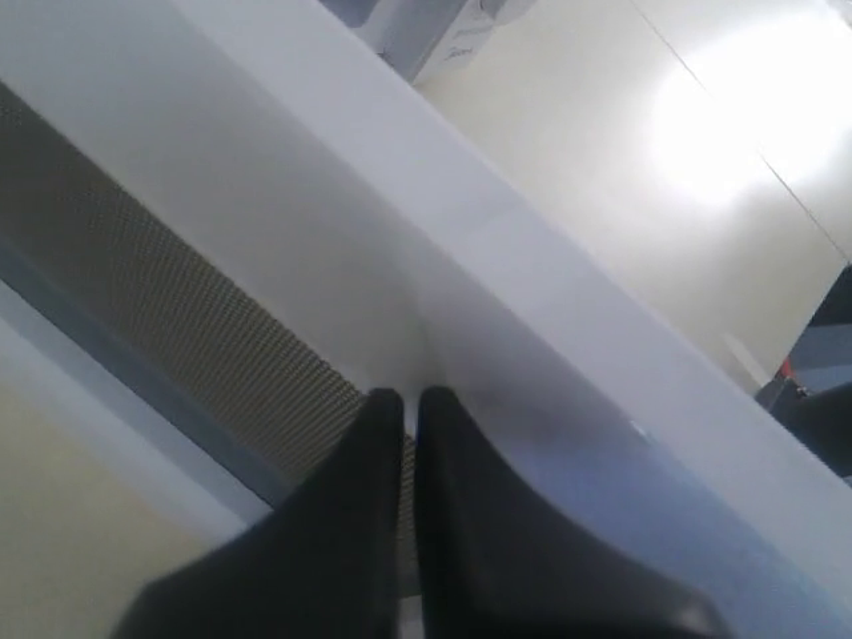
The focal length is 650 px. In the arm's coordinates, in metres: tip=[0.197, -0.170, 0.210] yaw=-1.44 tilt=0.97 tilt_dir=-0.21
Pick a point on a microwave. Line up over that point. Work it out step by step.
Microwave: at (424, 39)
Spot straight below the gripper: (203, 591)
Gap right in the image ≈ 0.072 m
Gap up in the image ≈ 0.323 m
Image right, in the arm's axes = (cos(yaw), sin(yaw)) = (cos(-1.44), sin(-1.44)) = (0.130, -0.991)
Image up, in the arm's axes = (-sin(yaw), cos(yaw)) = (0.991, 0.130)
Move = gap right × image right + gap up × image up = 0.072 × (0.130, -0.991) + 0.323 × (0.991, 0.130) = (0.329, -0.029) m
Goal = tip + move = (0.197, -0.170) + (0.329, -0.029) = (0.526, -0.199) m
Distance to move = √(0.329² + (-0.029)²) = 0.330 m
Already lined up (within 0.02 m)? 0.330 ≥ 0.02, so no
